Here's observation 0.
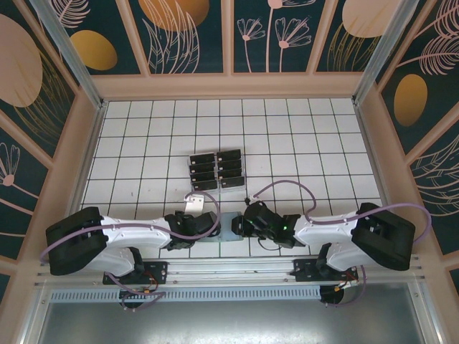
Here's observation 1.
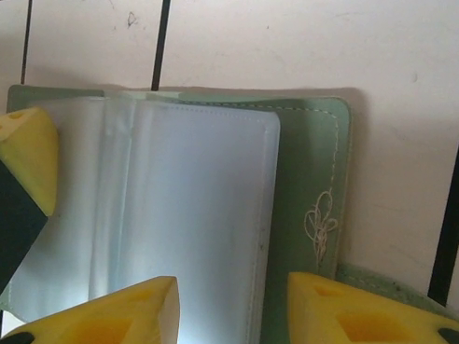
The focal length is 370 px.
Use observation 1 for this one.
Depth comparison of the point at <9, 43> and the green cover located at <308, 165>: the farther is the point at <9, 43>.
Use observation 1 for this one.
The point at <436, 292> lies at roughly 8.5 centimeters from the camera.
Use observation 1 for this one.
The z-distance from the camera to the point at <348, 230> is 9.6 centimeters.
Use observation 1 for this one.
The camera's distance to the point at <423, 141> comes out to 8.6 centimeters.
